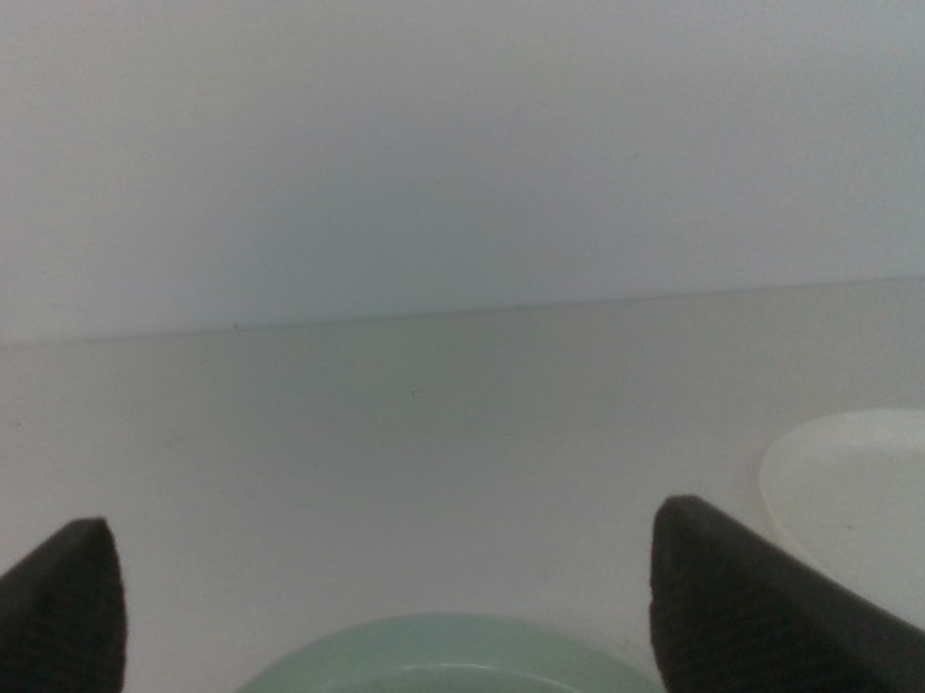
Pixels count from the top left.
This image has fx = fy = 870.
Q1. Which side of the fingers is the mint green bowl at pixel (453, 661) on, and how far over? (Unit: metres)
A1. right by 0.031 meters

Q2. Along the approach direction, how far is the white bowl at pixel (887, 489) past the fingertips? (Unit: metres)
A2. 0.283 meters

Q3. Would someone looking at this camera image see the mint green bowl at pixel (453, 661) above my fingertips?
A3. no

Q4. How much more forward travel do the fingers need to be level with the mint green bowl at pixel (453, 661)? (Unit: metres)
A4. 0.178 meters

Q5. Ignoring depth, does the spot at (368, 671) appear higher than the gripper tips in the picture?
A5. no

